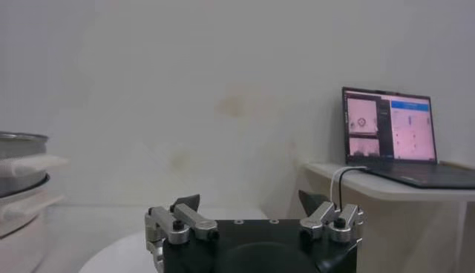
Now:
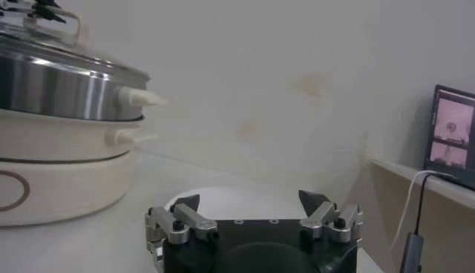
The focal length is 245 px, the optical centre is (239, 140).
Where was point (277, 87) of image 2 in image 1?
[201, 115]
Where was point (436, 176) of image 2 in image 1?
[354, 169]
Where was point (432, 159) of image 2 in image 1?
[352, 154]
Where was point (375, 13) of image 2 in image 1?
[276, 33]
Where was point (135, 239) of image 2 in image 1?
out of view
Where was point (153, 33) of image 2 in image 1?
[62, 83]
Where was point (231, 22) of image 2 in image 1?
[143, 61]
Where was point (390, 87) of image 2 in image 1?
[305, 95]
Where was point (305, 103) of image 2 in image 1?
[231, 124]
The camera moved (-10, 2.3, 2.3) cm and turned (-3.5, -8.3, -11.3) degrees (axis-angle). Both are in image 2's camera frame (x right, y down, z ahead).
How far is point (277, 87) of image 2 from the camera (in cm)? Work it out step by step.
Match in image 1: (201, 115)
Lens distortion: small
Without the rotation = (201, 115) rotated by (3.5, 8.3, 11.3) degrees = (243, 97)
Shift in x = 243 - 277 = -34 px
Pixels from centre = 243 - 239 = 4 px
Depth = (focal length · move right - pixels from centre · move ahead) / shift = (245 · (-10) - 4 · 2.3) / (-34) = (-2450 - 9.2) / (-34) = -2459.2 / (-34) = 72.3 cm
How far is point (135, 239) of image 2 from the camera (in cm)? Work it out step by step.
Match in image 1: out of view, so can't triangulate
Estimated depth ≈ 33.7 cm
